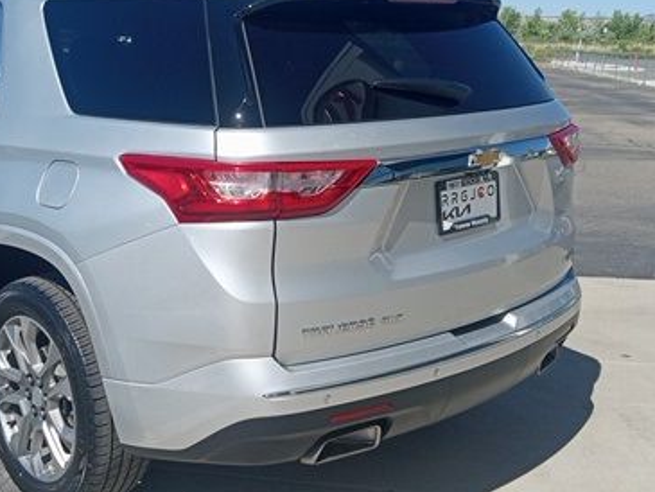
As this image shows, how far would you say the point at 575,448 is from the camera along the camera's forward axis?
4.02m

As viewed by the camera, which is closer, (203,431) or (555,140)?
(203,431)

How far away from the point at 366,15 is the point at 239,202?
819 mm

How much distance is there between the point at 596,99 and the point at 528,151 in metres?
25.1

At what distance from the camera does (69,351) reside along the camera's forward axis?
2968mm

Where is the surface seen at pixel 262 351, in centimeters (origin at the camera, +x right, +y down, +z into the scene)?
(-18, 29, 265)

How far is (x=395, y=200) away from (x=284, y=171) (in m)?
0.38

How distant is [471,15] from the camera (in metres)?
3.43

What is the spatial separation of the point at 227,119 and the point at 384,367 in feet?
2.85

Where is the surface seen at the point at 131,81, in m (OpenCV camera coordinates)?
(-0.62, -0.52, 2.93)

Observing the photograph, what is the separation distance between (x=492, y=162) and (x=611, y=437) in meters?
1.63

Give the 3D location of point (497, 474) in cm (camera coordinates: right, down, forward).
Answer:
(65, 88, 376)

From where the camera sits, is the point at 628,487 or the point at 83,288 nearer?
the point at 83,288

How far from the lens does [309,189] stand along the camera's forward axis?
263 centimetres

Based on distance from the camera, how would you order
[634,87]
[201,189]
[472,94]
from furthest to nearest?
[634,87]
[472,94]
[201,189]

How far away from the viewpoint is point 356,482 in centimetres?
366

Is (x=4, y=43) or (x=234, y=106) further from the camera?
(x=4, y=43)

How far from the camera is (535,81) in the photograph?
3576 mm

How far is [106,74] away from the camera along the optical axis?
119 inches

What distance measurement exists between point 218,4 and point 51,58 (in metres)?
0.75

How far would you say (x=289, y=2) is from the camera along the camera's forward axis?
9.19ft

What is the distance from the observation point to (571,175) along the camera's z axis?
3712 millimetres

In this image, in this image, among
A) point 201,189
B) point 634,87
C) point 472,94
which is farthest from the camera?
point 634,87
